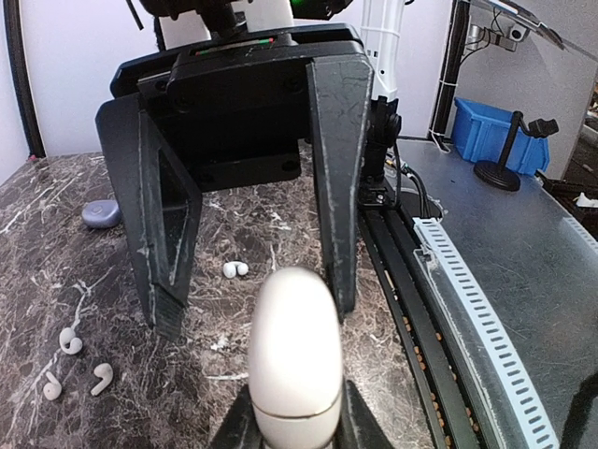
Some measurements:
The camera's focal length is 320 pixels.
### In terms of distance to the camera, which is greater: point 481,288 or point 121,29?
point 121,29

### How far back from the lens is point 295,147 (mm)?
141 mm

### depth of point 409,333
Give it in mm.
299 mm

